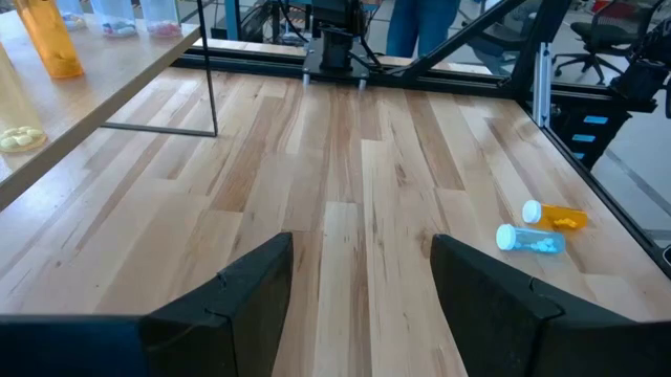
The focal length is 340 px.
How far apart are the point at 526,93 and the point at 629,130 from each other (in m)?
2.46

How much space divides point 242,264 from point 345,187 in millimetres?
333

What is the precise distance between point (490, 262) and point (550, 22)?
65.2 centimetres

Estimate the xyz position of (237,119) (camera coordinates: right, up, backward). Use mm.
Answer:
(-151, 108, -511)

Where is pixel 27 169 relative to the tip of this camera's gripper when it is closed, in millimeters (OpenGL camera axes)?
(-173, 31, -67)

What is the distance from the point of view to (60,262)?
29.7 cm

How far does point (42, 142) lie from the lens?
0.19 m

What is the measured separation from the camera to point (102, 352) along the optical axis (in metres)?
0.03

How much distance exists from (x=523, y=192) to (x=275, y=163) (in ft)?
1.06

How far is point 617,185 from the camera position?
1.87 meters

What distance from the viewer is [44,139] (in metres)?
0.19

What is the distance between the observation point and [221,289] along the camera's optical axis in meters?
0.07

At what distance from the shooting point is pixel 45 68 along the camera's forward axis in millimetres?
251

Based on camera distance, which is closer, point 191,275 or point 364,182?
point 191,275

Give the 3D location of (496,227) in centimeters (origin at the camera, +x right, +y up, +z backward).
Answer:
(17.9, -4.1, -38.1)

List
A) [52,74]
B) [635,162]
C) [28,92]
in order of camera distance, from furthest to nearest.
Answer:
[635,162] > [52,74] > [28,92]

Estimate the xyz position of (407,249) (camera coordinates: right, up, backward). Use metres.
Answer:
(0.071, -0.059, -0.345)

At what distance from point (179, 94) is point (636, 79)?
839 millimetres

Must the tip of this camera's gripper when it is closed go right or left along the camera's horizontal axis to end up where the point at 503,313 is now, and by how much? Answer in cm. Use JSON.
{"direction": "right", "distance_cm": 2.4}

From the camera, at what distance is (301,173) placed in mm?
425

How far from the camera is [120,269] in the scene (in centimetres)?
29.7

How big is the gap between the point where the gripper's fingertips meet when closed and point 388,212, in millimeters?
280

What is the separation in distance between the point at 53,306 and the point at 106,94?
17.3cm

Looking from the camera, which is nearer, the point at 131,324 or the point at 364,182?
the point at 131,324

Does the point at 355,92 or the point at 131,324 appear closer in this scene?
the point at 131,324

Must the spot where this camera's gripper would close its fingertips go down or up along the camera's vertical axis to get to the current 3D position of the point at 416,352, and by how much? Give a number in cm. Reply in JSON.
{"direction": "down", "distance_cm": 10.7}

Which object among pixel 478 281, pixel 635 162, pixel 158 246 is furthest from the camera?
pixel 635 162
